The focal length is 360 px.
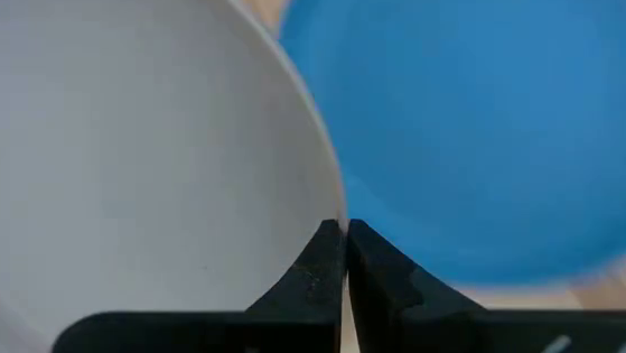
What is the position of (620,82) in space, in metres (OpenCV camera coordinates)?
(0.140, -0.043, 0.164)

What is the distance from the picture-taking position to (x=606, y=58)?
0.542 ft

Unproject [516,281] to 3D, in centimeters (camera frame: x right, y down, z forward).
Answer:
(9.3, 4.8, 16.7)

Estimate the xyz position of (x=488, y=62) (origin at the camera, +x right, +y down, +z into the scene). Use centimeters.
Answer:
(8.7, -5.6, 17.9)

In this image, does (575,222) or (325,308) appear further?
(575,222)

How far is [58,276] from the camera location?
0.502 ft

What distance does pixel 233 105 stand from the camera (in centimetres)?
11.9

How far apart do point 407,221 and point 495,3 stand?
11.5 centimetres

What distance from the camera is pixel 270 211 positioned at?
0.413 ft

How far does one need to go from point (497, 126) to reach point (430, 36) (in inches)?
2.22

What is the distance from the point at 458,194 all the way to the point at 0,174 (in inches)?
7.83

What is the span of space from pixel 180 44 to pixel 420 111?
12.1 cm

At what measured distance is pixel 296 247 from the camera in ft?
0.41

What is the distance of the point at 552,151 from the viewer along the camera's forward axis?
0.17 m

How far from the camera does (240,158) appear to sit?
124 mm

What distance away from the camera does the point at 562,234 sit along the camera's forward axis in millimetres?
167

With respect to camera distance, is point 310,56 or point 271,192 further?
point 310,56

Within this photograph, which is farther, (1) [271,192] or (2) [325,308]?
(1) [271,192]

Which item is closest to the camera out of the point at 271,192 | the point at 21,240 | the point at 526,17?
the point at 271,192

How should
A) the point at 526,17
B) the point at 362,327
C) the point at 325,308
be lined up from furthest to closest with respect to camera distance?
the point at 526,17, the point at 362,327, the point at 325,308

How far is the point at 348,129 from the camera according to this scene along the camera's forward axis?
19.3 cm

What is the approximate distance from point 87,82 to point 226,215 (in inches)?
2.63

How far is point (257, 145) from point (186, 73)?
32mm
